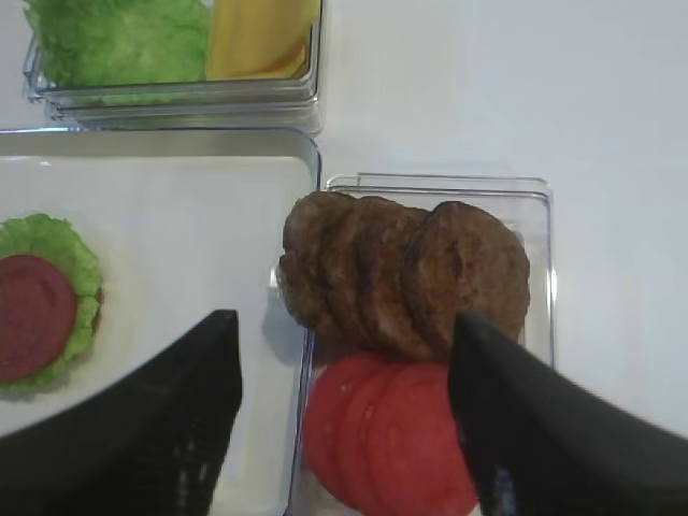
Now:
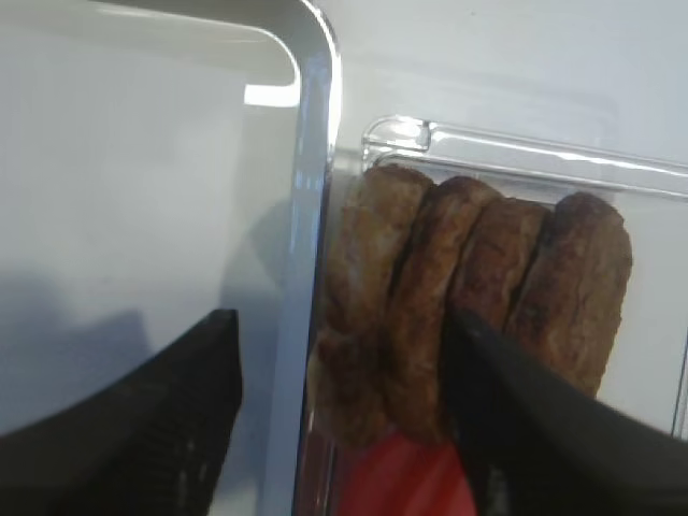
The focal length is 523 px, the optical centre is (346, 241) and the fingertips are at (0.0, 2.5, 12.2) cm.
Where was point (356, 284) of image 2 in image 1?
[294, 226]
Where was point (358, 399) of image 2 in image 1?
[300, 286]
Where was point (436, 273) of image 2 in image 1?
[347, 231]
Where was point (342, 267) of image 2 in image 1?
[288, 220]
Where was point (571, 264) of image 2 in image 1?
[436, 230]
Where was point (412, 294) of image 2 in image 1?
[333, 241]
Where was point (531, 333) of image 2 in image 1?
[411, 265]
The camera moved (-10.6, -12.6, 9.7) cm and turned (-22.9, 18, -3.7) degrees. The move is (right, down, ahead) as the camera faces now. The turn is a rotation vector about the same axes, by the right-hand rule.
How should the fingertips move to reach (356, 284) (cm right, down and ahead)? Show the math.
In image 1: (294, 226)
Lens distortion: small
With the camera's turn undone = (294, 226) rotated by (22.9, -18, 3.7) degrees = (108, -22)
Parallax in y = -22 - 284 = -306 px
Pixels from centre = -22 - 241 = -263 px
Depth = (focal length × move down - pixels from centre × move ahead) / parallax = (523 × (-12.6) - (-263) × 9.7) / (-306) = (-6589.8 - (-2551.1)) / (-306) = -4038.7 / (-306) = 13.2 cm
Right of the camera = (x - centre x) × depth / focal length = (356 - 346) × 13.2 / 523 = 0.3 cm
Down from the camera = (y - centre y) × depth / focal length = (284 - 241) × 13.2 / 523 = 1.1 cm
Offset = (right, down, depth) - fingertips = (0.3, 1.1, 13.2) - (0.0, 2.5, 12.2) = (0.3, -1.4, 1.0) cm
Between the fingers? maybe
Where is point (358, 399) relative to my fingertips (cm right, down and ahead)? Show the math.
In image 1: (300, 286)
Lens distortion: small
With the camera's turn undone = (300, 286) rotated by (22.9, -18, 3.7) degrees = (118, 54)
Parallax in y = 54 - 399 = -345 px
Pixels from centre = 54 - 241 = -187 px
Depth = (focal length × move down - pixels from centre × move ahead) / parallax = (523 × (-12.6) - (-187) × 9.7) / (-345) = (-6589.8 - (-1813.9)) / (-345) = -4775.9 / (-345) = 13.8 cm
Right of the camera = (x - centre x) × depth / focal length = (358 - 346) × 13.8 / 523 = 0.3 cm
Down from the camera = (y - centre y) × depth / focal length = (399 - 241) × 13.8 / 523 = 4.2 cm
Offset = (right, down, depth) - fingertips = (0.3, 4.2, 13.8) - (0.0, 2.5, 12.2) = (0.3, 1.7, 1.6) cm
Between the fingers? no
